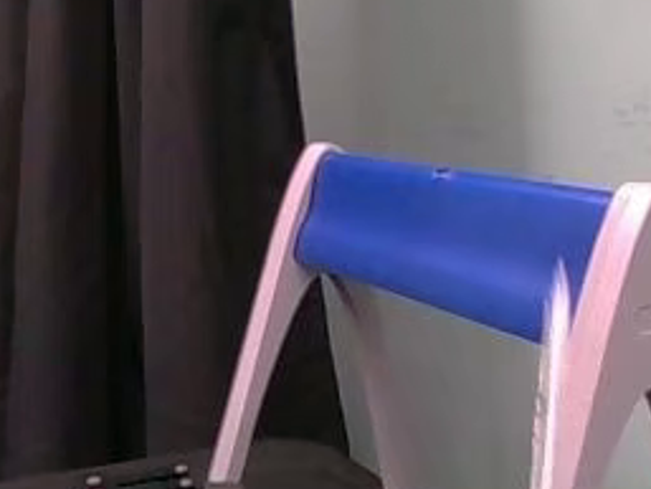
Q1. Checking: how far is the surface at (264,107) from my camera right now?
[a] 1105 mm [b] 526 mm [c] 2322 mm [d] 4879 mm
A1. [a] 1105 mm

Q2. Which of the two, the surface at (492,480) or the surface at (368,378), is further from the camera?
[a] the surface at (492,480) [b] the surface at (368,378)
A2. [a] the surface at (492,480)

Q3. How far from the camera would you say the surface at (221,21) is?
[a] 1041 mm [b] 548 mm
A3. [a] 1041 mm

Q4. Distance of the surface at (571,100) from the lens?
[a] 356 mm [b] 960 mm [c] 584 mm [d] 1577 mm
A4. [b] 960 mm

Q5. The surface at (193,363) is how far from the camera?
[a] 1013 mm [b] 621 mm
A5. [a] 1013 mm

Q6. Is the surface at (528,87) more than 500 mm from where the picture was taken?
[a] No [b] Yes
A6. [b] Yes

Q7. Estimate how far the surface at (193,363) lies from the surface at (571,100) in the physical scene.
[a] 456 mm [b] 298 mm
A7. [a] 456 mm

